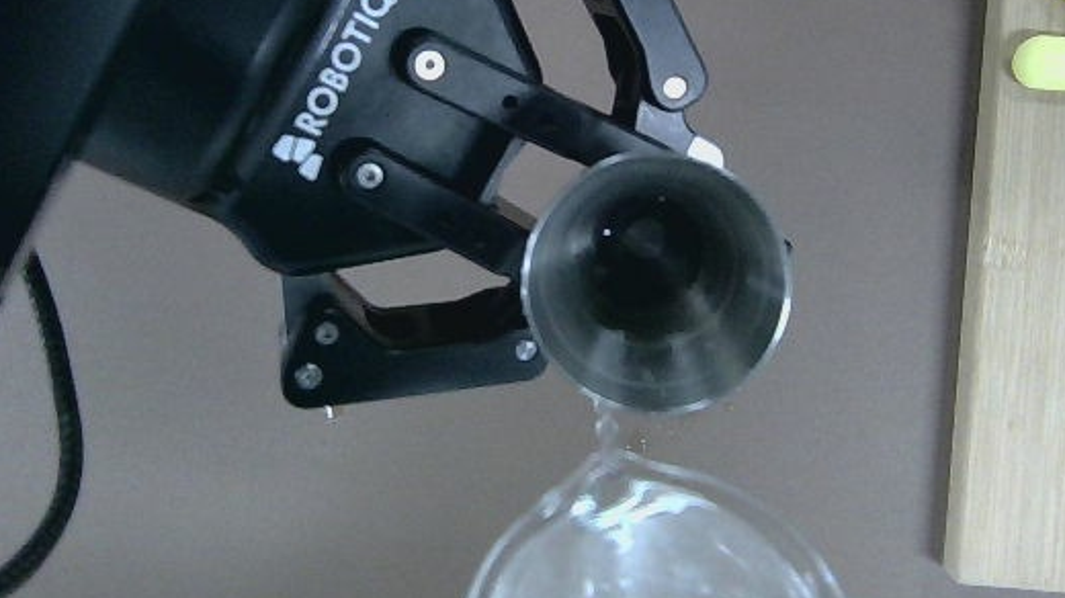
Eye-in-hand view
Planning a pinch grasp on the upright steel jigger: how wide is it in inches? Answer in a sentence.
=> To fit around the upright steel jigger, the fingers should spread 1.8 in.
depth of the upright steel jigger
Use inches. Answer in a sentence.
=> Looking through the camera, the upright steel jigger is about 8.1 in away.
